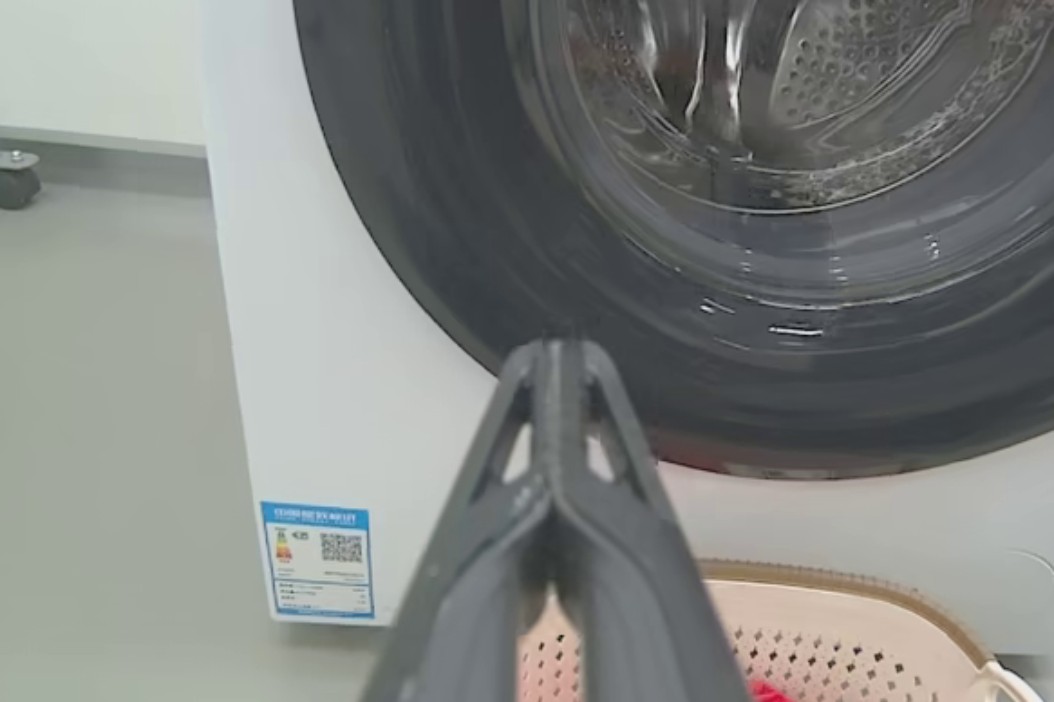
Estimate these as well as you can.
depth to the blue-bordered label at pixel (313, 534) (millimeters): 553
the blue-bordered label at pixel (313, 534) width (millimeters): 67
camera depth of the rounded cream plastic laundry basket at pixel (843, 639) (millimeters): 535
